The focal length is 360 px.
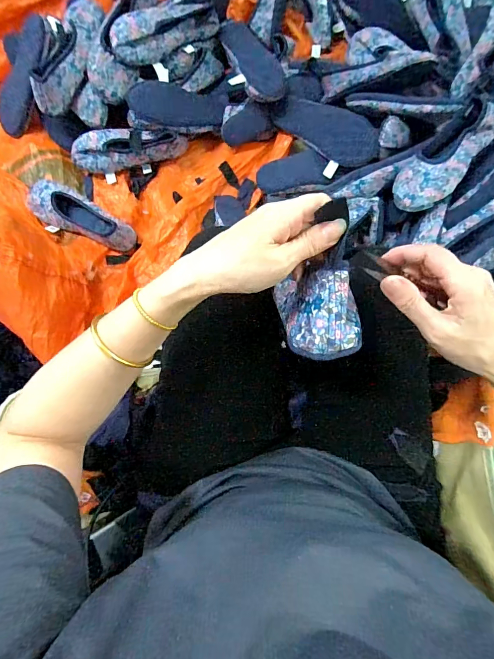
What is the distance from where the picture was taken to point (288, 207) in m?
0.269

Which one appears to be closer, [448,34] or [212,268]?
[212,268]

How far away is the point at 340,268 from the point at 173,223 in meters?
0.630

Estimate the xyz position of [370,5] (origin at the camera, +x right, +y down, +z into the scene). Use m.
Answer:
(0.286, -0.751, 0.830)

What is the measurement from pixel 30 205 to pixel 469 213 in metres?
0.929

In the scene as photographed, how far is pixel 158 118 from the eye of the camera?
2.752ft

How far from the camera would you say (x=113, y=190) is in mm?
867

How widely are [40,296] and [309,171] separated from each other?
62.1 centimetres

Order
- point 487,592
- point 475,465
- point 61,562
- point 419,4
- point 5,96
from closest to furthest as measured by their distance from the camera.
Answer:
point 61,562 → point 487,592 → point 475,465 → point 419,4 → point 5,96

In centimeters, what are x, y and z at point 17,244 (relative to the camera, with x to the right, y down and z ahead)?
(-41.4, -15.3, 65.8)

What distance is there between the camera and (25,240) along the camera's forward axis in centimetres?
67.8

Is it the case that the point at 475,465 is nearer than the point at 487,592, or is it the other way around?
the point at 487,592

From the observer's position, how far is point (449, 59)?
2.431 feet

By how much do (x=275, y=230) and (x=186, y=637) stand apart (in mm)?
256

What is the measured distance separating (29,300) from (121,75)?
53.7 centimetres

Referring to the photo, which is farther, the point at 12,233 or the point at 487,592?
the point at 12,233

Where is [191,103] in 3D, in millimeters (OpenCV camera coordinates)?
(-131, -537, 857)

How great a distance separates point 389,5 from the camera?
796 mm

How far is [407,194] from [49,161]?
813mm

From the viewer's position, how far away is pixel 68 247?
0.827m

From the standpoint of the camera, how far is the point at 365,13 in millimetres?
846

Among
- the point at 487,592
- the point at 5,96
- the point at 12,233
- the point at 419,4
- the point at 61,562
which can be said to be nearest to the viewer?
the point at 61,562

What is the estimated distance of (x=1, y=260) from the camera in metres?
0.638
